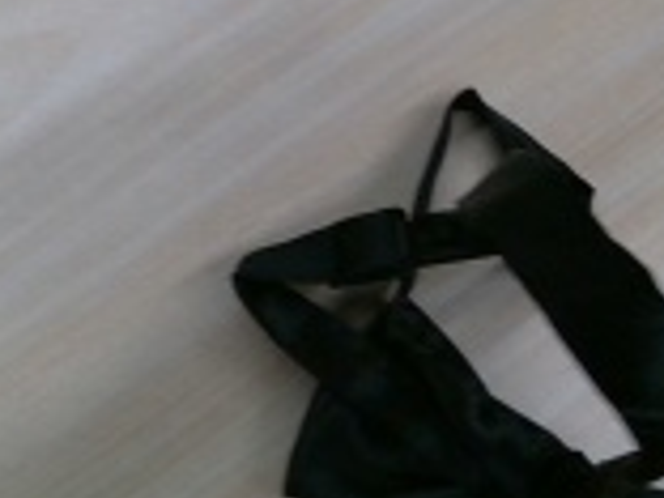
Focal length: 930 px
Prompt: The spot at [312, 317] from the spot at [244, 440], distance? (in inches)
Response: About 1in apart.

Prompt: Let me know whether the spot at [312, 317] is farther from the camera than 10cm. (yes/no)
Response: yes

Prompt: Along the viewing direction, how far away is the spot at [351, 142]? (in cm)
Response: Looks like 22cm.

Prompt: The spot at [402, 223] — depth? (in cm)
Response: Maybe 20cm.

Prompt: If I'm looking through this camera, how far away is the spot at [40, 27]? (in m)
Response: The depth is 0.21m.

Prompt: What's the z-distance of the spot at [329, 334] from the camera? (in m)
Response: Looks like 0.19m.

